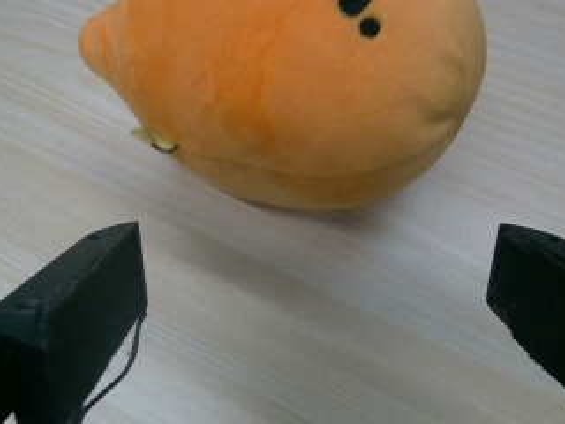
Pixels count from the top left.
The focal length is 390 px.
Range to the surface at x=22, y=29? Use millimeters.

Around 240 mm.

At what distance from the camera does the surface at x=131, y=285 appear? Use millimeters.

Around 84 mm.

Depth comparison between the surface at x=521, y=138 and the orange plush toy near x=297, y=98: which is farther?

The surface at x=521, y=138.

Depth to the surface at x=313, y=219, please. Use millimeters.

Around 187 mm.

